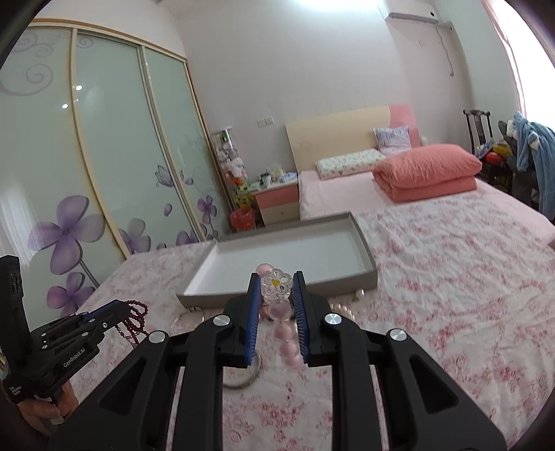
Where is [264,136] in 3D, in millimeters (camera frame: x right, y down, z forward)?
(-142, -986, 2231)

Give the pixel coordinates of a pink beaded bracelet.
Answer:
(282, 326)

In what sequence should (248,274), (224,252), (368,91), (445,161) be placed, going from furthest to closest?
(368,91), (445,161), (224,252), (248,274)

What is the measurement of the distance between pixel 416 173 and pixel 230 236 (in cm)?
108.0

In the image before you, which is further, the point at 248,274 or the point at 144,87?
the point at 144,87

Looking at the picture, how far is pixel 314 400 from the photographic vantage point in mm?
157

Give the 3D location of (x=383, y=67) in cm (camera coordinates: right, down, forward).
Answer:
(120.1, -178.4, 170.5)

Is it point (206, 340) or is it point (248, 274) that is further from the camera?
point (248, 274)

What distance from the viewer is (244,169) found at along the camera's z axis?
7.508 feet

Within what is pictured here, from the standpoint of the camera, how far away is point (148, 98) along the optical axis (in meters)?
1.295

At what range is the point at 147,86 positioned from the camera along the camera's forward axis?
1.250 metres

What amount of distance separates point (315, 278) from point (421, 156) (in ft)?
3.926

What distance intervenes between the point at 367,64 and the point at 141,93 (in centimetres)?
227.2

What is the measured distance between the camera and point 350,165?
1.774 m

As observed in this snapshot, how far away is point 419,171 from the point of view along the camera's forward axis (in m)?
0.999

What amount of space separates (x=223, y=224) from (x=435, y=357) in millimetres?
2310

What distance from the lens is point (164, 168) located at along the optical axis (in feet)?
4.913

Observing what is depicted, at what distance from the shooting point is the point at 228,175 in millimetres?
2238

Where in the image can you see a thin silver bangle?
[243, 376]
